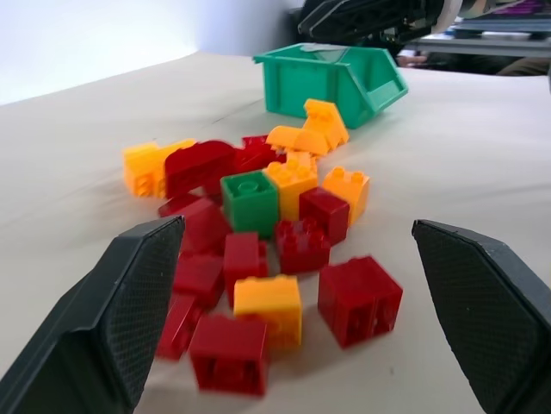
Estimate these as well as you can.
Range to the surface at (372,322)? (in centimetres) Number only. 16.1
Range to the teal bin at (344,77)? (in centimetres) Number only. 39.6
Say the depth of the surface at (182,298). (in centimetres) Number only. 17.1
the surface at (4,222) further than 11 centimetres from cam Yes.
